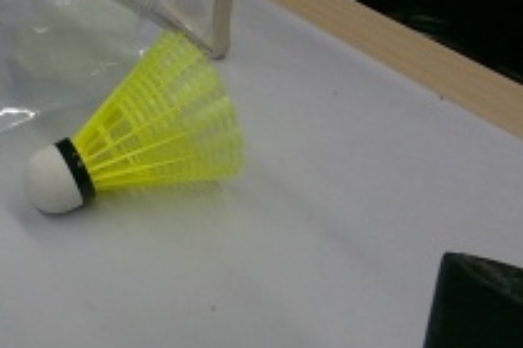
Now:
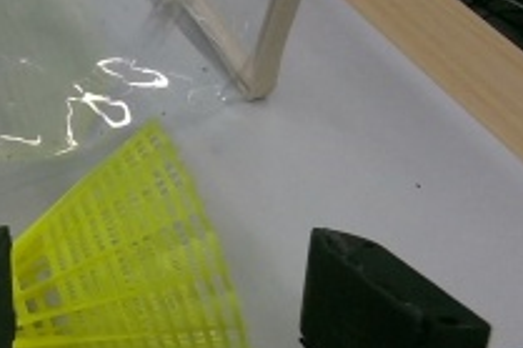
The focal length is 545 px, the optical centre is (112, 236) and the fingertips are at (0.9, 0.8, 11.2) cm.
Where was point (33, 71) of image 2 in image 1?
[65, 55]
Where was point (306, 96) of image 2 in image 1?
[251, 53]
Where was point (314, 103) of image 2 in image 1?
[257, 57]
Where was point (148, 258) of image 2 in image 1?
[191, 114]
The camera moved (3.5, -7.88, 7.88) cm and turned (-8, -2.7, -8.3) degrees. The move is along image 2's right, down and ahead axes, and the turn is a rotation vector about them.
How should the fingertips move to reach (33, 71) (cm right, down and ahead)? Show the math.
In image 1: (65, 55)
Lens distortion: small
Without the rotation = (65, 55) rotated by (8, 2.7, 8.3) degrees = (123, -37)
Parallax in y = -37 - 71 = -108 px
Pixels from centre = -37 - 236 = -273 px
Depth = (focal length * move down - pixels from centre * move ahead) / parallax = (545 * (-7.88) - (-273) * 7.88) / (-108) = (-4294.6 - (-2151.24)) / (-108) = -2143.36 / (-108) = 19.8 cm
Right of the camera = (x - centre x) * depth / focal length = (33 - 112) * 19.8 / 545 = -2.9 cm
Down from the camera = (y - centre y) * depth / focal length = (71 - 236) * 19.8 / 545 = -6.0 cm
Offset = (right, down, depth) - fingertips = (-2.9, -6.0, 19.8) - (0.9, 0.8, 11.2) = (-3.8, -6.8, 8.6) cm
If I closed now, would that point be between the fingertips? no
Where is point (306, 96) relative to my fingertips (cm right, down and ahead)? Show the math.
In image 1: (251, 53)
Lens distortion: small
Without the rotation = (251, 53) rotated by (8, 2.7, 8.3) degrees = (320, -13)
Parallax in y = -13 - 96 = -109 px
Pixels from centre = -13 - 236 = -249 px
Depth = (focal length * move down - pixels from centre * move ahead) / parallax = (545 * (-7.88) - (-249) * 7.88) / (-109) = (-4294.6 - (-1962.12)) / (-109) = -2332.48 / (-109) = 21.4 cm
Right of the camera = (x - centre x) * depth / focal length = (306 - 112) * 21.4 / 545 = 7.6 cm
Down from the camera = (y - centre y) * depth / focal length = (96 - 236) * 21.4 / 545 = -5.5 cm
Offset = (right, down, depth) - fingertips = (7.6, -5.5, 21.4) - (0.9, 0.8, 11.2) = (6.7, -6.3, 10.2) cm
If I closed now, would that point be between the fingertips? no
